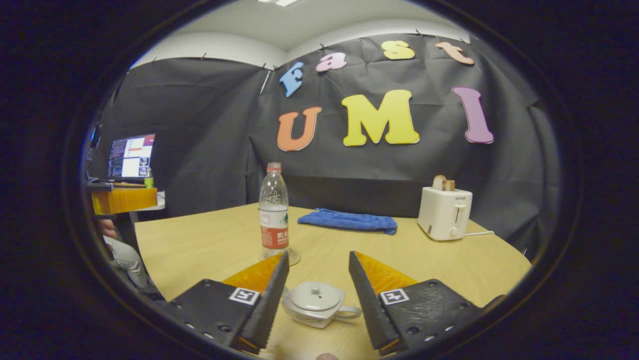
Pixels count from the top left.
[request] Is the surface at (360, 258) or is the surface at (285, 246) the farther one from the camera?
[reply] the surface at (285, 246)
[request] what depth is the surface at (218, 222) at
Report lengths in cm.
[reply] about 50.3 centimeters
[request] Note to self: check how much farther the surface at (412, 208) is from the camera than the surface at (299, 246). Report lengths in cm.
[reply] about 20.2 centimeters
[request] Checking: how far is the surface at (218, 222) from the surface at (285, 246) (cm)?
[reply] about 38.5 centimeters
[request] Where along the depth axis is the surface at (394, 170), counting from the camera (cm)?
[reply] about 60.8 centimeters
